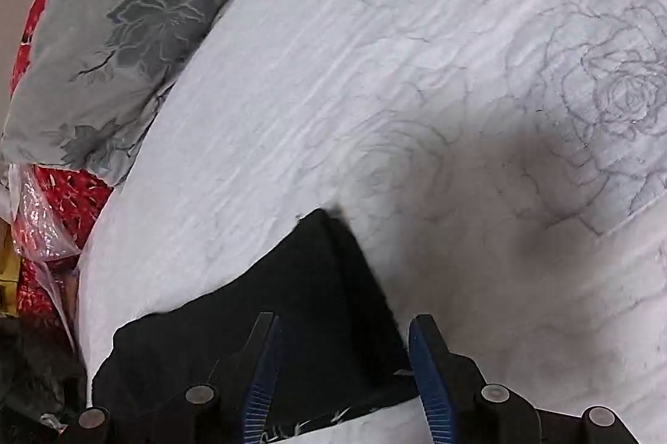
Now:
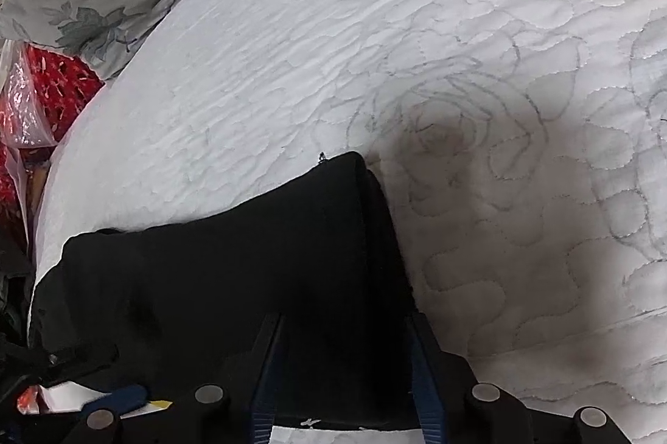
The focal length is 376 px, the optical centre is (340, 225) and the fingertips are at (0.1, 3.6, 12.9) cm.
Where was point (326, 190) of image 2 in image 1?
[307, 241]
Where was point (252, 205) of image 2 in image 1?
[262, 265]
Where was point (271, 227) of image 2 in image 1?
[279, 278]
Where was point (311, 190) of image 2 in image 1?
[300, 243]
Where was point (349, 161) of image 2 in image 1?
[318, 215]
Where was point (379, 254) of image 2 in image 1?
[356, 278]
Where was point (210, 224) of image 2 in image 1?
[235, 287]
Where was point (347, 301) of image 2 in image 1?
[342, 318]
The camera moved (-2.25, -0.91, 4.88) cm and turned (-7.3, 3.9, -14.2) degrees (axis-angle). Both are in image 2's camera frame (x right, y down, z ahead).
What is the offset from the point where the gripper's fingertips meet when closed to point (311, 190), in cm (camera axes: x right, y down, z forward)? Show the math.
Same point in image 1: (300, 243)
Lens distortion: small
Without the rotation = (300, 243) rotated by (7.3, -3.9, 14.2) degrees = (277, 182)
Shift in x = 277 - 311 = -34 px
Pixels from centre = 277 - 340 = -63 px
Depth = (focal length × move right - pixels from centre × move ahead) / shift = (376 × (-2.25) - (-63) × 4.88) / (-34) = (-846 - (-307.44)) / (-34) = -538.56 / (-34) = 15.8 cm
Right of the camera = (x - centre x) × depth / focal length = (311 - 340) × 15.8 / 376 = -1.2 cm
Down from the camera = (y - centre y) × depth / focal length = (190 - 225) × 15.8 / 376 = -1.5 cm
From the fingertips = (right, down, depth) - fingertips = (-1.2, -1.5, 15.8) - (0.1, 3.6, 12.9) = (-1.3, -5.1, 2.9) cm
Would closing now pinch that exact spot? no
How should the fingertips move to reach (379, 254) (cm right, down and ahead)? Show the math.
Same point in image 1: (356, 278)
Lens distortion: small
Without the rotation = (356, 278) rotated by (7.3, -3.9, 14.2) degrees = (323, 229)
Shift in x = 323 - 379 = -56 px
Pixels from centre = 323 - 340 = -17 px
Depth = (focal length × move right - pixels from centre × move ahead) / shift = (376 × (-2.25) - (-17) × 4.88) / (-56) = (-846 - (-82.96)) / (-56) = -763.04 / (-56) = 13.6 cm
Right of the camera = (x - centre x) × depth / focal length = (379 - 340) × 13.6 / 376 = 1.4 cm
Down from the camera = (y - centre y) × depth / focal length = (254 - 225) × 13.6 / 376 = 1.0 cm
From the fingertips = (right, down, depth) - fingertips = (1.4, 1.0, 13.6) - (0.1, 3.6, 12.9) = (1.3, -2.6, 0.7) cm
Would closing now pinch that exact spot? no
